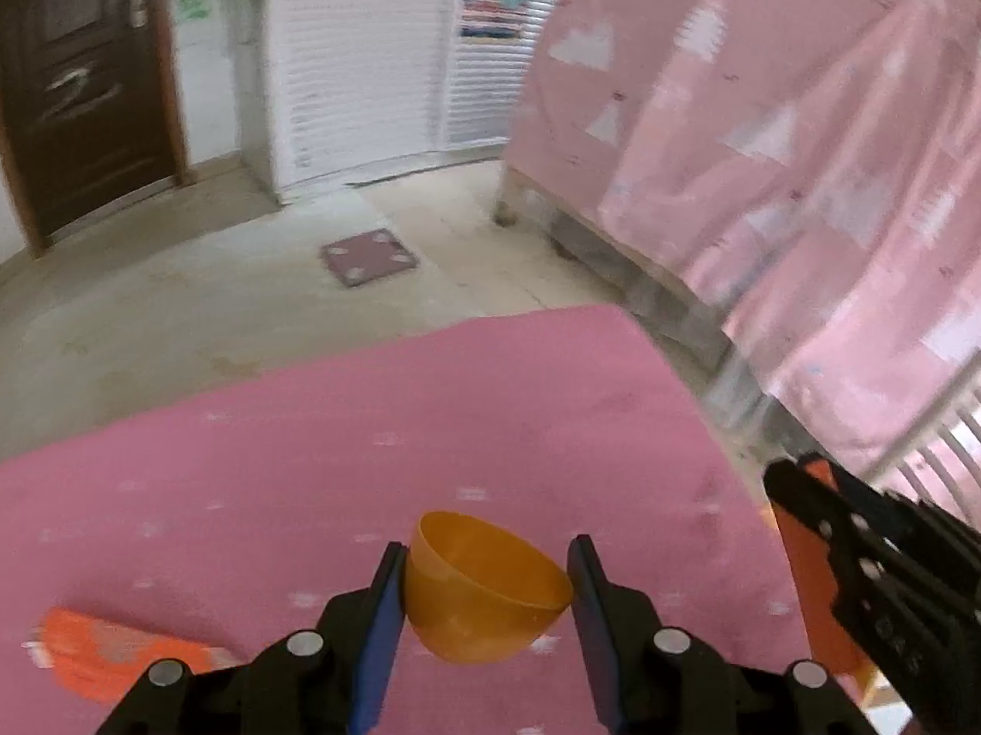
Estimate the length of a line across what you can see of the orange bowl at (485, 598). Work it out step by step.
Real size ≈ 3.7 cm
Opposite edges: (404, 570), (557, 621)
Size in pixels = sqrt((557 - 404)^2 + (621 - 570)^2) = 161 px
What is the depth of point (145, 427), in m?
0.22
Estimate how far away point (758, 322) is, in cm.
106.6
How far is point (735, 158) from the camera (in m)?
0.97
